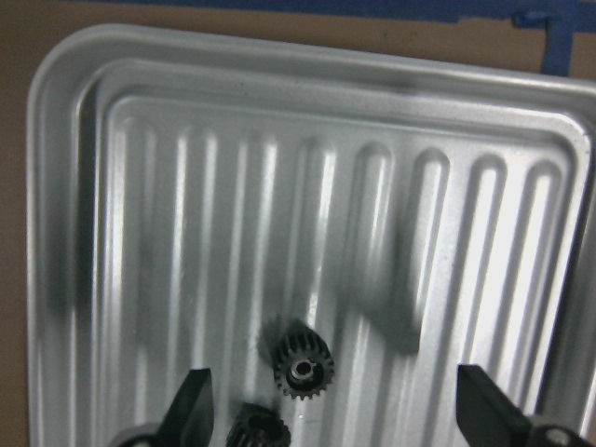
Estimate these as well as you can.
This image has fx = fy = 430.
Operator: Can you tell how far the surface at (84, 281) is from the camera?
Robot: Along the camera's viewing axis, the surface at (84, 281) is 153 mm out.
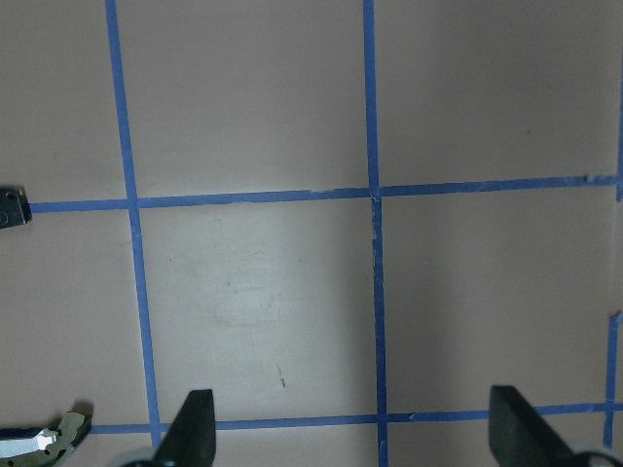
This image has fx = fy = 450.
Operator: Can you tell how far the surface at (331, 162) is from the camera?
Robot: Along the camera's viewing axis, the surface at (331, 162) is 442 mm out.
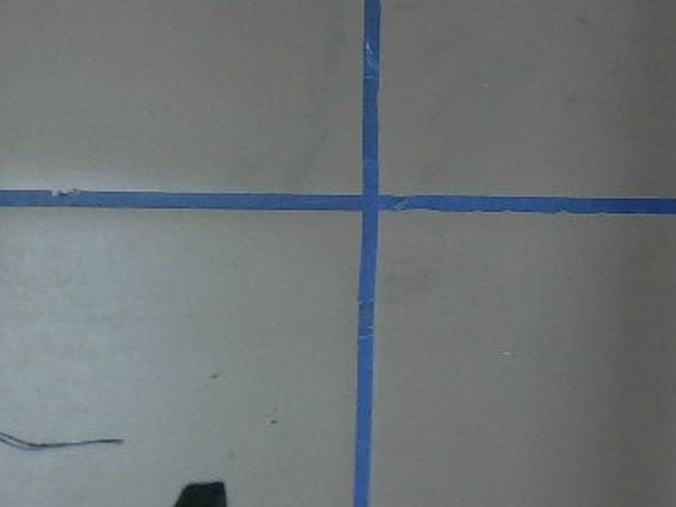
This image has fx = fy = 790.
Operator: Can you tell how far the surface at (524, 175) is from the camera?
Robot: Along the camera's viewing axis, the surface at (524, 175) is 486 mm out.
